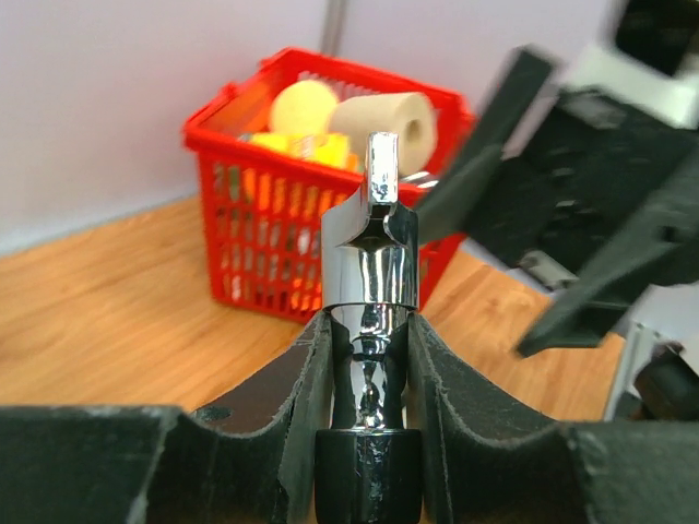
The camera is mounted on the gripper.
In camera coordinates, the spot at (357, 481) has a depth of 4.1 in.
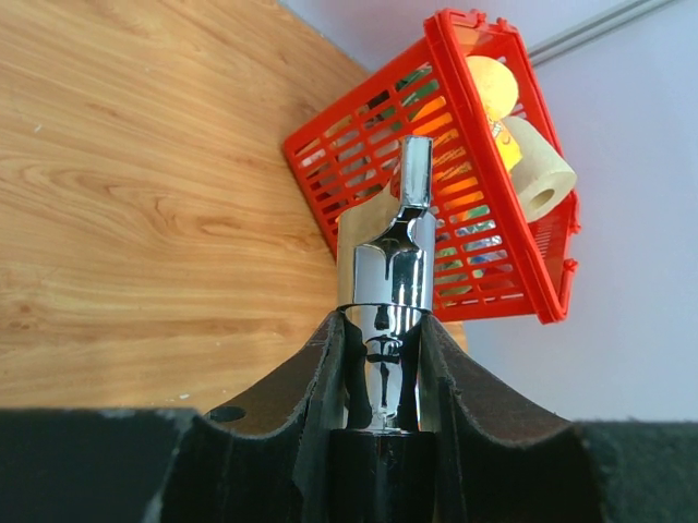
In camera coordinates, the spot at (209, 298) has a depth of 16.6 in.
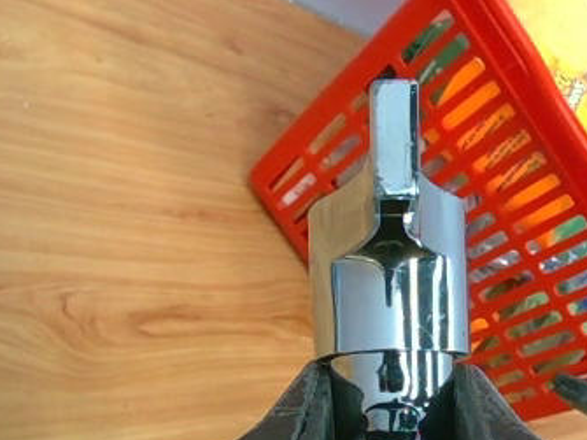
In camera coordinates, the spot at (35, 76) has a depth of 19.5 in.
